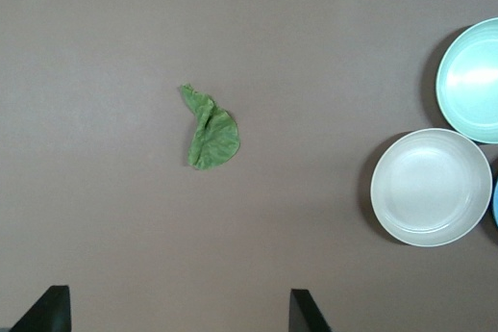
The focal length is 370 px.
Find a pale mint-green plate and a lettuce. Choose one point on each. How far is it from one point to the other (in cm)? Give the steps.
Pale mint-green plate: pixel (480, 76), depth ≈ 60.7 cm
Lettuce: pixel (211, 128), depth ≈ 62.4 cm
Offset in the image plane ≈ 45.0 cm
Depth offset = 62.4 − 60.7 = 1.7 cm
Total distance = √(offset in the image plane² + depth offset²) = √(45.0² + 1.7²) = 45.0 cm
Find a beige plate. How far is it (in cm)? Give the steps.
Location: (432, 187)
Opposite edges: (431, 128), (431, 246)
Apparent size = 246 − 128 = 118 px
Physical size ≈ 19.9 cm
Distance from the camera = focal length × physical size ÷ apparent size = 370 × 19.9 ÷ 118 = 62.4 cm
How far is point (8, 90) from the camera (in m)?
0.64
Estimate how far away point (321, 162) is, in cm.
63.5
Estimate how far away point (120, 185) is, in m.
0.65
